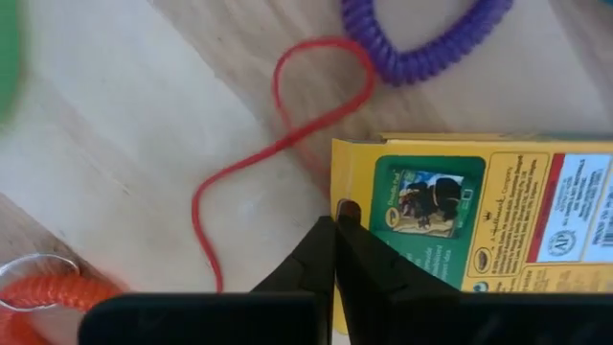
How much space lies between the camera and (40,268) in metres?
0.114

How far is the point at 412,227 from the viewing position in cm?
9.5

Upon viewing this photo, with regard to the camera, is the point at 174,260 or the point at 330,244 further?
the point at 174,260

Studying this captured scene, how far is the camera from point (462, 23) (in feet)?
0.294

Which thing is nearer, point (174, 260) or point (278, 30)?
point (278, 30)

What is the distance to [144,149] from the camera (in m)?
0.101

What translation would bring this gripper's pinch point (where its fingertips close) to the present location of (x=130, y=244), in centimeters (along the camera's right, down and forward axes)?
(-7.5, 0.6, 0.2)

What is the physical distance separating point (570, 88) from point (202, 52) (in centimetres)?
11.5

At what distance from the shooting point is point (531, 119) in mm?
99

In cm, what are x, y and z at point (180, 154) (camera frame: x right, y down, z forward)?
(-4.2, -0.7, 10.2)

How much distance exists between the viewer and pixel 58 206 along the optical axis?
0.107m

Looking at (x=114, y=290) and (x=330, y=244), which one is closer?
(x=330, y=244)

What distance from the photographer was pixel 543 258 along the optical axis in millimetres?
100

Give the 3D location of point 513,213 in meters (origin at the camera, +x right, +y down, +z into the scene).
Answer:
(0.063, 0.012, 0.094)

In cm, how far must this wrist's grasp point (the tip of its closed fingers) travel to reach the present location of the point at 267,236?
2.5

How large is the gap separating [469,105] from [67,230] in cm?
14.4

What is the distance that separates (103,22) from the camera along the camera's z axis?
3.54 inches

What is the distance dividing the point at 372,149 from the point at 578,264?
0.268ft

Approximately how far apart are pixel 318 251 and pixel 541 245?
0.076m

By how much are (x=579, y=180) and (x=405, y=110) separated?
5.6 centimetres

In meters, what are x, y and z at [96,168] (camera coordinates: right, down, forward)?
(-0.071, -0.002, 0.103)

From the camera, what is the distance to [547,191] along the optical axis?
3.64 inches

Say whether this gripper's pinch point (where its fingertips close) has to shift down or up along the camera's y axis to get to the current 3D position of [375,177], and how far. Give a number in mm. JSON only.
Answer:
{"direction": "up", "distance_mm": 18}

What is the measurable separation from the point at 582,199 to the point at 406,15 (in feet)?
0.256

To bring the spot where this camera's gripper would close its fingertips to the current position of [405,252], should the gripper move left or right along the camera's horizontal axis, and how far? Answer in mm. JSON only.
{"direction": "right", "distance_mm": 21}
